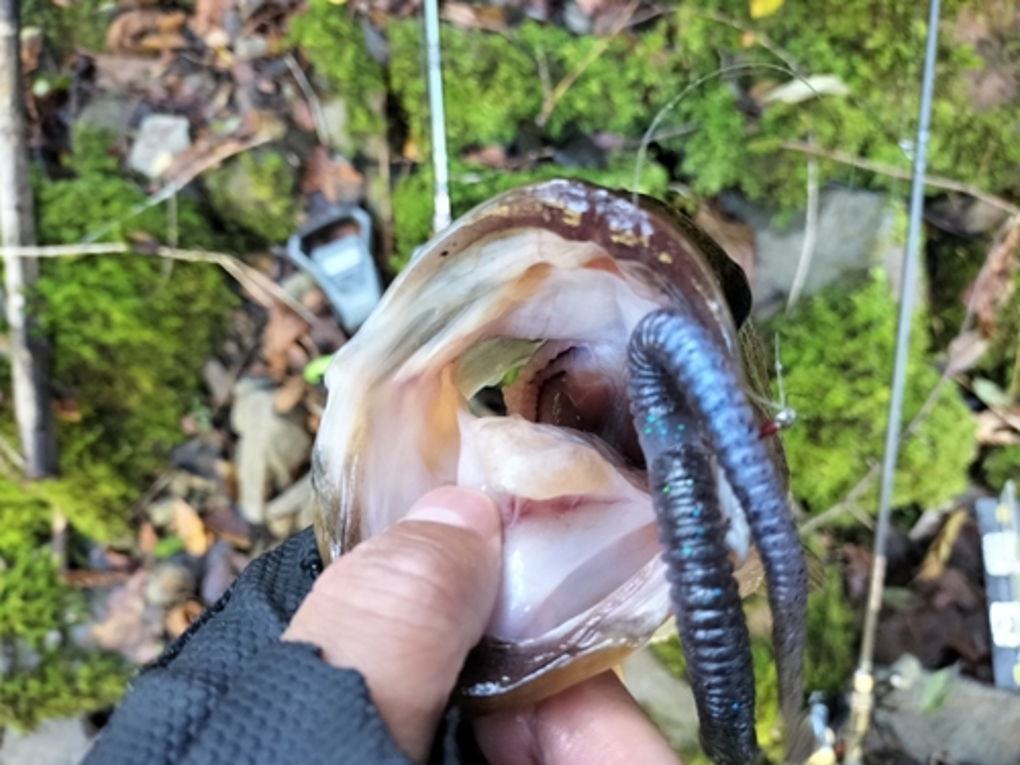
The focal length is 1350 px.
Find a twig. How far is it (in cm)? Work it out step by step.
Position in the image: (180, 182)
Opposite edges: (82, 241), (268, 135)
Size in the image = √((268 - 82)² + (241 - 135)²) = 214 px
Physical size ≈ 15.0 cm
Depth = focal length × physical size / size in the image = 1350 × 15.0 / 214 = 94.6 cm
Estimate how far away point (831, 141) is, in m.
0.879
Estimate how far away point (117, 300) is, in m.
0.906
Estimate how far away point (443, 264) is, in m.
0.569
